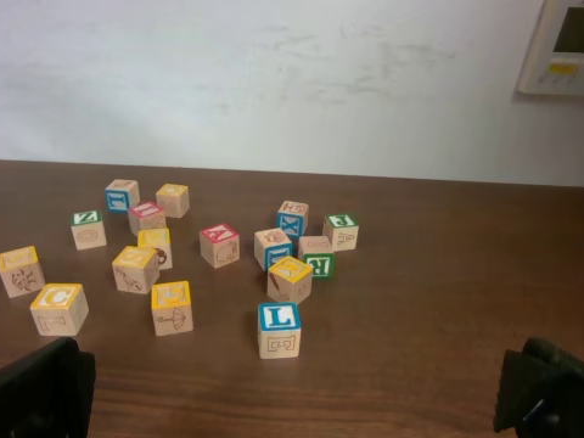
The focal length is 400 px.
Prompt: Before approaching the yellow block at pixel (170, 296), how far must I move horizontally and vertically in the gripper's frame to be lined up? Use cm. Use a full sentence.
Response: The in-plane displacement from the gripper axis to the yellow block at pixel (170, 296) amounts to 8.8 cm left and 12.2 cm down.

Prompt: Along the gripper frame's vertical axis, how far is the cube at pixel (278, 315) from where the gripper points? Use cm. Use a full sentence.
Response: In the gripper's own frame, the vertical correction needed to align with the cube at pixel (278, 315) is 12.6 cm down.

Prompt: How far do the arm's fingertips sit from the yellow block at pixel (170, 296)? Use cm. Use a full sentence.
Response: The straight-line distance between the gripper tips and the yellow block at pixel (170, 296) is 24.7 cm.

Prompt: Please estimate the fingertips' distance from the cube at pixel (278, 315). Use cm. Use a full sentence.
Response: Measured from the fingertips, the cube at pixel (278, 315) is 21.8 cm away.

